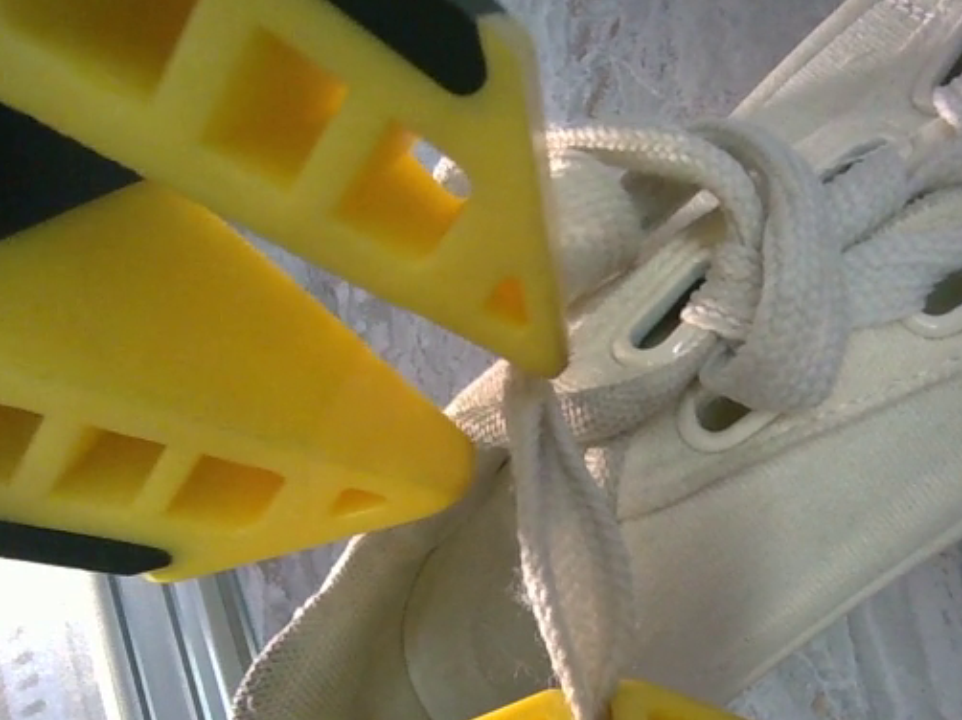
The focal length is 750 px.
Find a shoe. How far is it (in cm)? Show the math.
Pixel: (924, 307)
Endpoints: (563, 134), (851, 606)
Size in the image = √((851 - 563)² + (606 - 134)²) = 553 px
Actual size ≈ 8.2 cm
Distance from the camera = focal length × actual size / size in the image = 750 × 8.2 / 553 = 11.1 cm
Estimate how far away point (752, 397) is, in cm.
9.7
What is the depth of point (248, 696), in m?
0.124
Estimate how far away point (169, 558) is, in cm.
8.7
